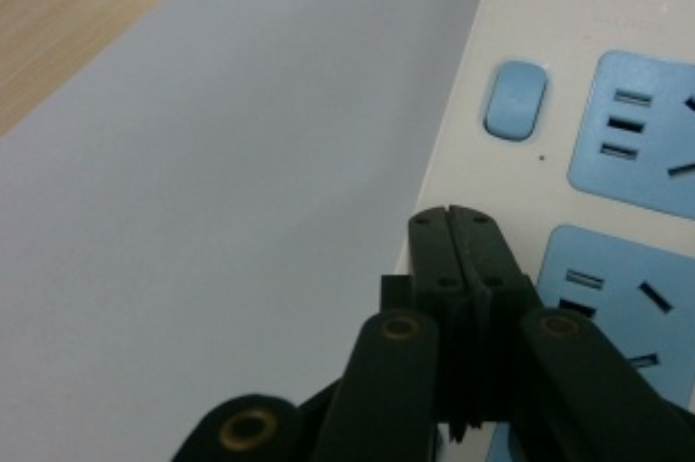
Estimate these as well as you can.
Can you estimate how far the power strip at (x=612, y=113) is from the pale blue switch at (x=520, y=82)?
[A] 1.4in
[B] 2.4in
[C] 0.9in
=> C
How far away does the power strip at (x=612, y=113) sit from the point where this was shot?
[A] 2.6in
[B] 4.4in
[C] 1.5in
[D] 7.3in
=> B
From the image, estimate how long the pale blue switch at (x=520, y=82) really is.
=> 0.7in
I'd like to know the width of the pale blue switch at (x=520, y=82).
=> 0.4in
